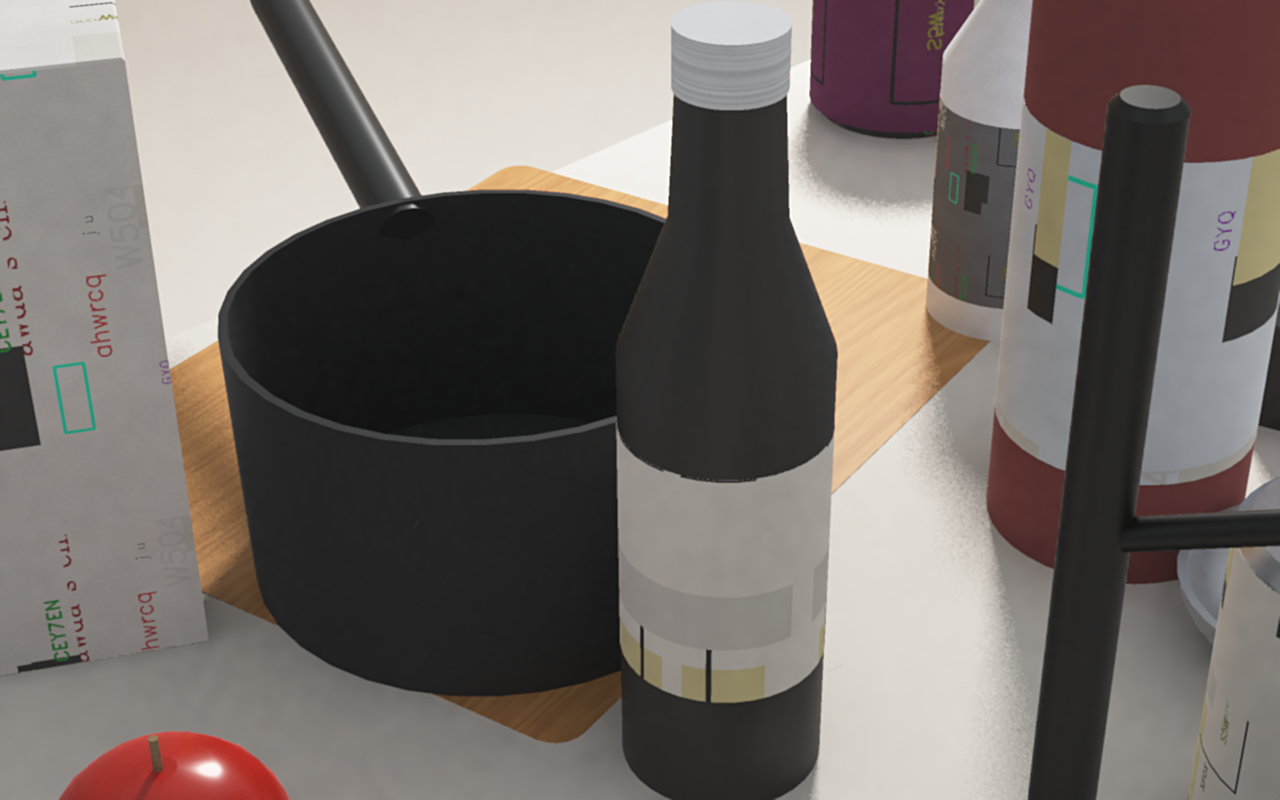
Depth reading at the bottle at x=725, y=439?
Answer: The scene depth at the bottle at x=725, y=439 is 550 mm.
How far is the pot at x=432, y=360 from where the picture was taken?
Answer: The camera is separated from the pot at x=432, y=360 by 779 mm.
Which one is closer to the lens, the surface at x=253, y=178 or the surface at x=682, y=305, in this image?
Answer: Of the surface at x=253, y=178 and the surface at x=682, y=305, the camera is closer to the surface at x=682, y=305.
